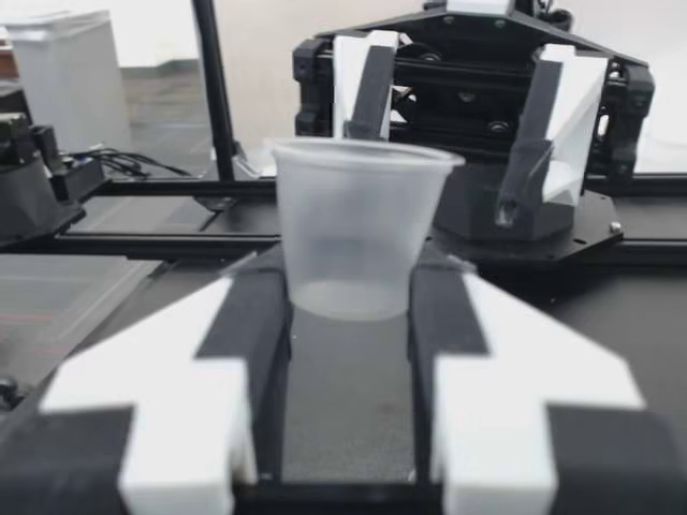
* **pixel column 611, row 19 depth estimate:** 785 mm
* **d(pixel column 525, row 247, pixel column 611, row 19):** 403 mm
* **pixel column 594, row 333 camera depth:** 463 mm
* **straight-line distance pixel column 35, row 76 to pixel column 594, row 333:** 3105 mm
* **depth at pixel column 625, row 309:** 488 mm
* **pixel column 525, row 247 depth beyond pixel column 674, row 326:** 72 mm
